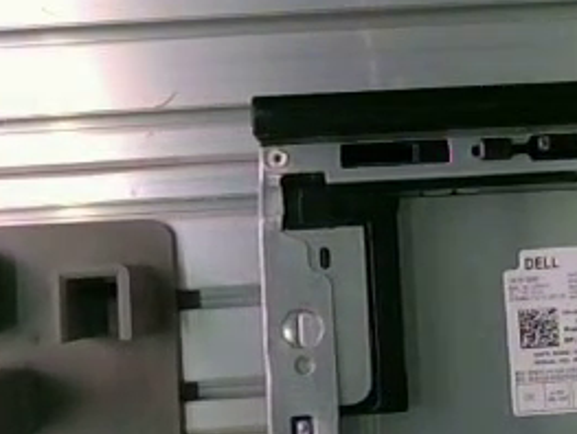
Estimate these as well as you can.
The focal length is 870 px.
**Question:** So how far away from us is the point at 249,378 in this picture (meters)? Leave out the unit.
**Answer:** 0.38

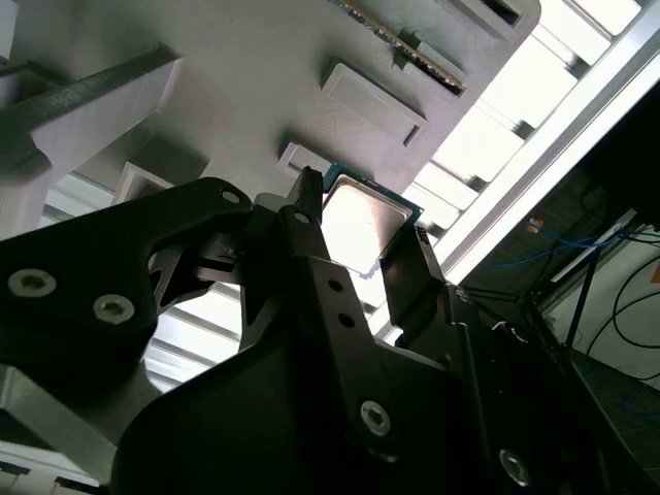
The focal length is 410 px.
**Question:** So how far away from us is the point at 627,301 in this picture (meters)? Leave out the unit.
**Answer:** 1.23

